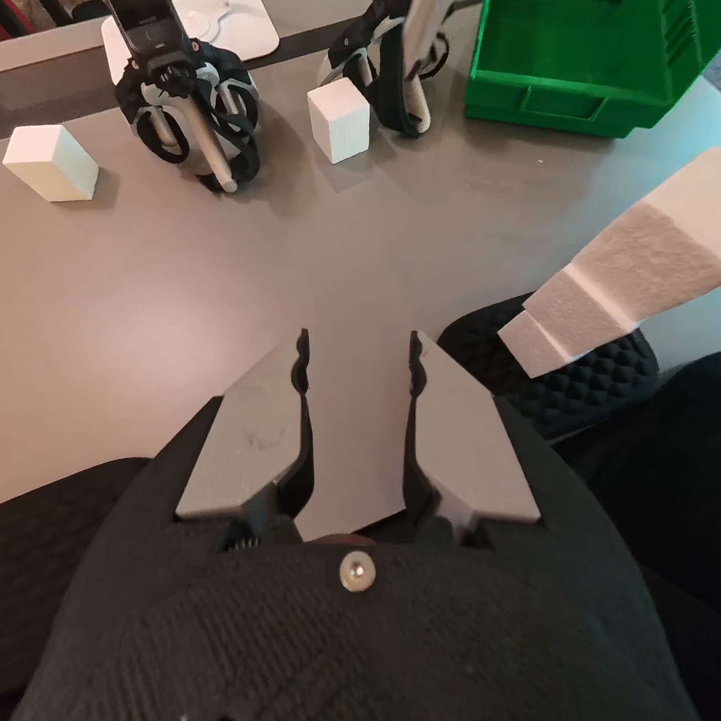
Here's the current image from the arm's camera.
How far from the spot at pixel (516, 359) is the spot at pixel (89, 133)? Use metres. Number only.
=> 0.560
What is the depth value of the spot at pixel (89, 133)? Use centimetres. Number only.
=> 37.5
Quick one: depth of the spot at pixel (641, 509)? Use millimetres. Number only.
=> 205
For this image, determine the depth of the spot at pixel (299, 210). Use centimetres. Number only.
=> 33.8
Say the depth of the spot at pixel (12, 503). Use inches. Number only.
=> 9.5
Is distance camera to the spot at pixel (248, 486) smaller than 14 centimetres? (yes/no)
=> Yes.
